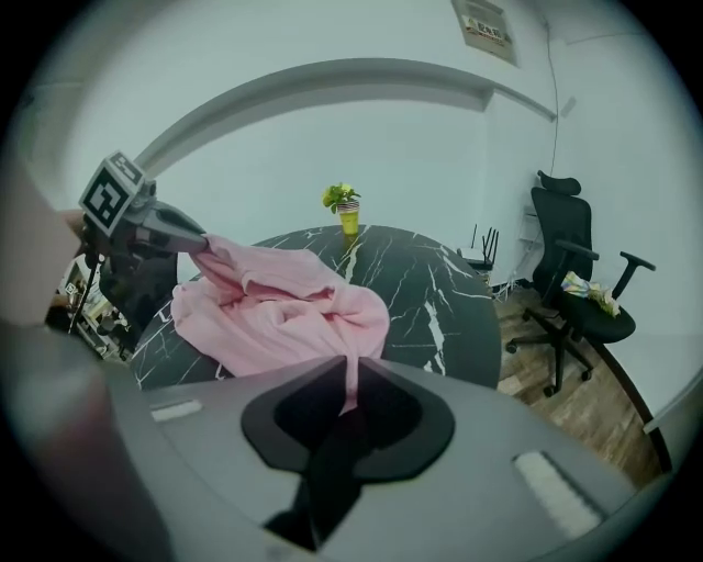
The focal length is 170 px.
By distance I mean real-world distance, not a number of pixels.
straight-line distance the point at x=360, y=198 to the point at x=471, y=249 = 826 mm
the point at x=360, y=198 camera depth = 881 mm
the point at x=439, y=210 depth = 937 mm
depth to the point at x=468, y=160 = 772 mm
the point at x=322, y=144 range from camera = 715 mm
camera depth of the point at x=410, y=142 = 728 mm
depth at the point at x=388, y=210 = 925 mm
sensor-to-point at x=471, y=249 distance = 1005 mm
